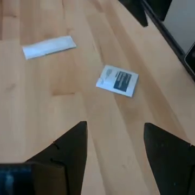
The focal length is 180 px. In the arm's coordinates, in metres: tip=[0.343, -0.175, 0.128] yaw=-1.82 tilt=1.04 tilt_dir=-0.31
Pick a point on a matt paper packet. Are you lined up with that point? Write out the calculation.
Matt paper packet: pixel (116, 80)
Going straight down, the gripper lands at: (101, 179)
Offset right in the image: about 0.024 m
Offset up in the image: about 0.142 m
Image right, in the arm's axes = (cos(yaw), sin(yaw)) = (cos(-1.82), sin(-1.82)) = (-0.247, -0.969)
Image up, in the arm's axes = (-sin(yaw), cos(yaw)) = (0.969, -0.247)
Move = offset right * image right + offset up * image up = 0.024 * (-0.247, -0.969) + 0.142 * (0.969, -0.247) = (0.132, -0.058) m
Target = tip + move = (0.343, -0.175) + (0.132, -0.058) = (0.475, -0.233) m
Length of the move = sqrt(0.132^2 + (-0.058)^2) = 0.144 m
Lined up (within 0.02 m)? 0.144 >= 0.02, so no
